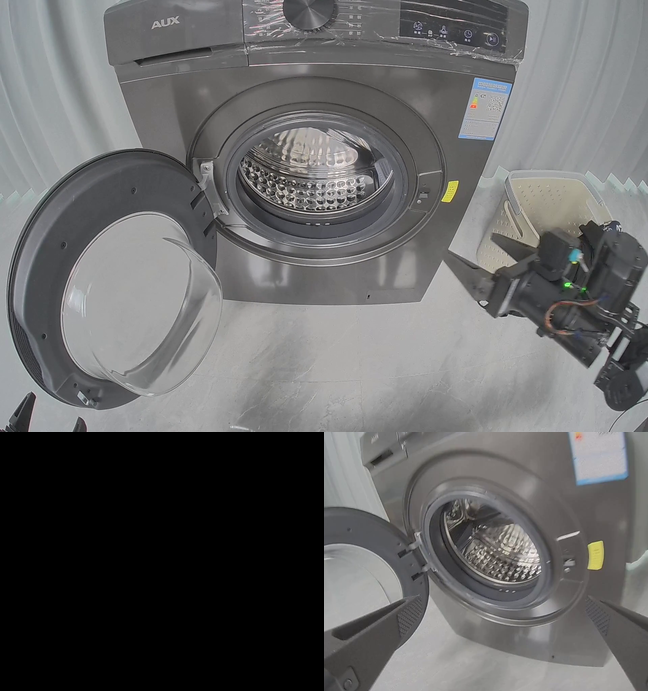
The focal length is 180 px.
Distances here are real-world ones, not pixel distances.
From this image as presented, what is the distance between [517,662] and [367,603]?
113.8cm

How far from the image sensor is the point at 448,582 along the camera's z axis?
51.7cm

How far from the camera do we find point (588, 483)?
0.635ft

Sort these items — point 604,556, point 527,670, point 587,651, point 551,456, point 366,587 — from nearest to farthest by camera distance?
point 551,456
point 604,556
point 587,651
point 527,670
point 366,587

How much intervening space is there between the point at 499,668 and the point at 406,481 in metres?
0.679

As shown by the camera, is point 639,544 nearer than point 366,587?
Yes

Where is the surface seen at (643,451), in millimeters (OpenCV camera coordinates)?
(616, -381, 434)

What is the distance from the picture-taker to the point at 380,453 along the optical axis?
32.9 cm

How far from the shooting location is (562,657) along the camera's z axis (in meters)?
0.521

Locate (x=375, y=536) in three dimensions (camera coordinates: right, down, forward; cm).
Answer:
(-27.4, -4.9, 40.1)

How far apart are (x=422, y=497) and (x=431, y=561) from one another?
0.183 metres

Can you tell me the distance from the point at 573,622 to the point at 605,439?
1.236ft

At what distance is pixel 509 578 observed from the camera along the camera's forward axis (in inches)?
21.47

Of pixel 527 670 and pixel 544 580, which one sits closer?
pixel 544 580

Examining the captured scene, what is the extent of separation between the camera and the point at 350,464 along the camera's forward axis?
1267mm

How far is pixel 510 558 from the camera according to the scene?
0.636 m

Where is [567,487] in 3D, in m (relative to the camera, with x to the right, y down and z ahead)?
(0.112, -0.097, 0.210)

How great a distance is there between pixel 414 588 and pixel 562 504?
44.3 cm

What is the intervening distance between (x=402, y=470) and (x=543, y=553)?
0.345m

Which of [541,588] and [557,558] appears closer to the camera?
[557,558]

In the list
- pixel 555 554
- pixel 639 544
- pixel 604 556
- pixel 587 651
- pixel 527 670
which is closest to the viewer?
pixel 604 556

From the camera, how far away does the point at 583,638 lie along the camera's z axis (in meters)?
0.413

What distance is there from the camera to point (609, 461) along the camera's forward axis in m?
0.164
